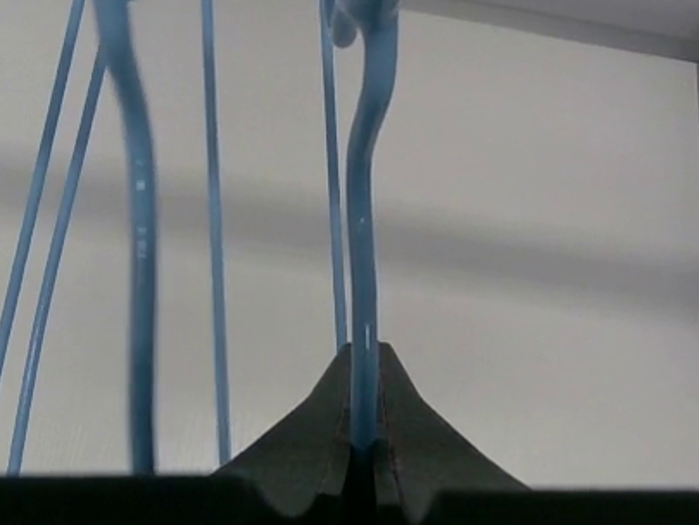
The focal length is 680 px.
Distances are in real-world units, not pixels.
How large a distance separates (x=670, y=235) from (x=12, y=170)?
20.52 inches

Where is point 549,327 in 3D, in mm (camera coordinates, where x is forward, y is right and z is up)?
(517, 155, -50)

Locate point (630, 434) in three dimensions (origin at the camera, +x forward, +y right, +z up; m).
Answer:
(0.500, 0.214, -0.131)

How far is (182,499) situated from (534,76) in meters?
0.59

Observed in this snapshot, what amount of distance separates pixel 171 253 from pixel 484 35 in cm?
31.9

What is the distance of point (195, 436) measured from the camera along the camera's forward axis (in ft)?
1.56

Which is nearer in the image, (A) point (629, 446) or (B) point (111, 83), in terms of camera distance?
(A) point (629, 446)

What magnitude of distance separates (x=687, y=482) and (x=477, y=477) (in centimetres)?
50.4

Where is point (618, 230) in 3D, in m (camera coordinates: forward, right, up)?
(0.542, 0.219, 0.026)

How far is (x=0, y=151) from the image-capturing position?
0.52 m

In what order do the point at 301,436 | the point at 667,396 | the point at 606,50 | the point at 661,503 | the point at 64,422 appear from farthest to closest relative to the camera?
the point at 606,50
the point at 667,396
the point at 64,422
the point at 301,436
the point at 661,503

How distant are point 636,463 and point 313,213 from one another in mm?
310

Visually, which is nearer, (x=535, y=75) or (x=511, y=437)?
(x=511, y=437)

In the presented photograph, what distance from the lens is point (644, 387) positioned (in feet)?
1.67

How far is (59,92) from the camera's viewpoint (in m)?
0.53

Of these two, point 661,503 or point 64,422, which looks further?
point 64,422

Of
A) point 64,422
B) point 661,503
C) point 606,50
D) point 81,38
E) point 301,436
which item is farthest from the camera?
point 606,50

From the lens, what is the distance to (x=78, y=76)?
1.768 ft

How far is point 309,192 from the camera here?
0.53 m

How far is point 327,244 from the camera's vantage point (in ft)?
1.70

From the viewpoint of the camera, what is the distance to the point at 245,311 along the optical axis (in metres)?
0.50

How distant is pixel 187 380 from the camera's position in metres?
0.49

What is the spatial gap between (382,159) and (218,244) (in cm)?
14.6
